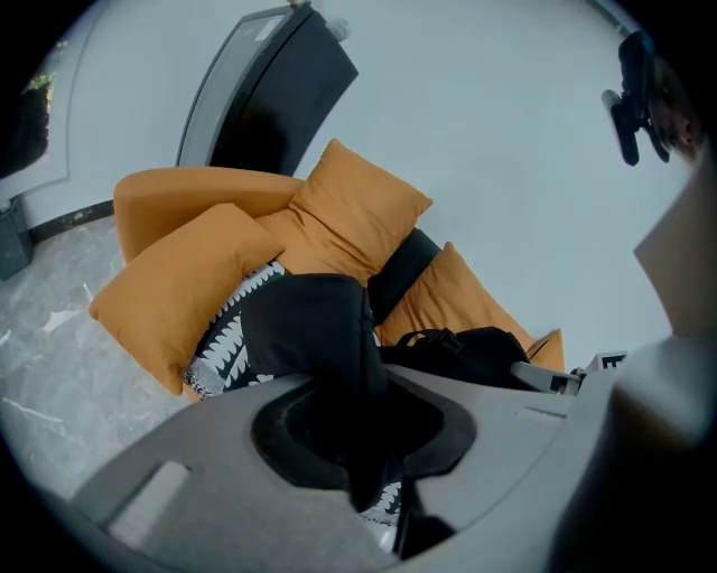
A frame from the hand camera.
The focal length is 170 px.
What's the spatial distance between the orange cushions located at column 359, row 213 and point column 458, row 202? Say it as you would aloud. Thirty-six centimetres.
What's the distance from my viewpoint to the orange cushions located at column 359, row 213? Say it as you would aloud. Forty-five centimetres.
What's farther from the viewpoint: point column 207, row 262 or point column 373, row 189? Point column 373, row 189.
